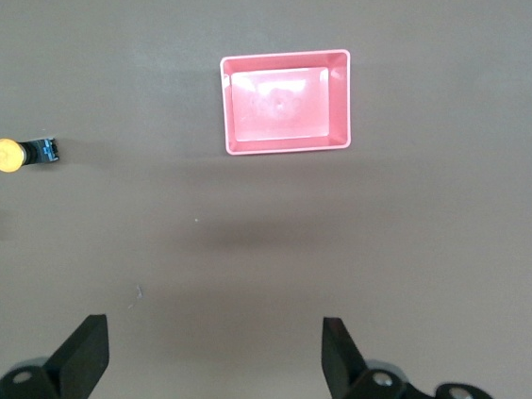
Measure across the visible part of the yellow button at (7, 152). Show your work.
True size: about 3.8 cm
Opposite edges: (7, 139), (7, 172)
Size in pixels = 172 - 139 = 33 px
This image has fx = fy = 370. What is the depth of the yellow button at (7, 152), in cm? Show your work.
Depth = focal length * true size / size in pixels = 370 * 3.8 / 33 = 42.6 cm
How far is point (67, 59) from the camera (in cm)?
46.9
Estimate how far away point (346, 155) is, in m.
0.50
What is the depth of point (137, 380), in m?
0.57
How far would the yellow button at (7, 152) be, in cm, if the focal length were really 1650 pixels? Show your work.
Depth = focal length * true size / size in pixels = 1650 * 3.8 / 33 = 190.0 cm
